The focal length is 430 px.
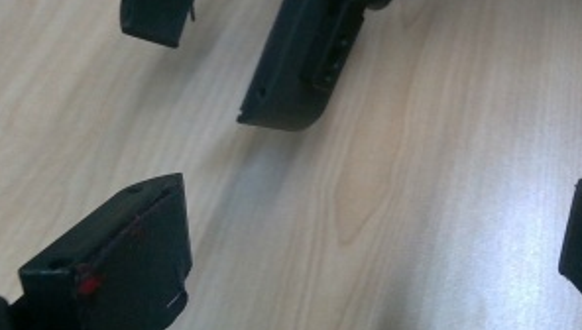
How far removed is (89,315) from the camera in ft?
0.211

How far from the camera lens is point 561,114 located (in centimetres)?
19.6

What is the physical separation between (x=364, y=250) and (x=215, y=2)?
0.556ft

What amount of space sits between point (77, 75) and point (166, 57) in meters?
0.047

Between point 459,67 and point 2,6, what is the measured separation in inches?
10.47

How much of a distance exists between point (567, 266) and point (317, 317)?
0.101m

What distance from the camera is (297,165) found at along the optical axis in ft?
0.654

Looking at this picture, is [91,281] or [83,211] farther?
[83,211]

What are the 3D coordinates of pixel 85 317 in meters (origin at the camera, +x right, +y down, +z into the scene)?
(-0.029, 0.022, 0.064)

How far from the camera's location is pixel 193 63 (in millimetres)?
237

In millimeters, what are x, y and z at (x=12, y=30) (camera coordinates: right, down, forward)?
(-157, -76, 264)

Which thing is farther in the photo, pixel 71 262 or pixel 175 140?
pixel 175 140

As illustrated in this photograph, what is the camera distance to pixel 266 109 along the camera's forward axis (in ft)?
0.383

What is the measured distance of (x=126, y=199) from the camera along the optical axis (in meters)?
0.085

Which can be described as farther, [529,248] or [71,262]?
[529,248]

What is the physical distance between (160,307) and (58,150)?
16.6cm

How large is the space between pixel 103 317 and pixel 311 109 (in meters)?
0.079

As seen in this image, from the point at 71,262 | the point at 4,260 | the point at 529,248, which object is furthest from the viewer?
the point at 4,260

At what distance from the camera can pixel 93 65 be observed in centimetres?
24.4

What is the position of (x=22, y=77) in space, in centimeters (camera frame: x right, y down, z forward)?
(-14.2, -4.6, 24.5)

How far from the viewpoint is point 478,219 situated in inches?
6.96

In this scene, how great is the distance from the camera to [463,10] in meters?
0.234

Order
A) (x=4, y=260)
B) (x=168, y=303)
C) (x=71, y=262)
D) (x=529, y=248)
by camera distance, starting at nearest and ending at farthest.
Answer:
(x=71, y=262) → (x=168, y=303) → (x=529, y=248) → (x=4, y=260)
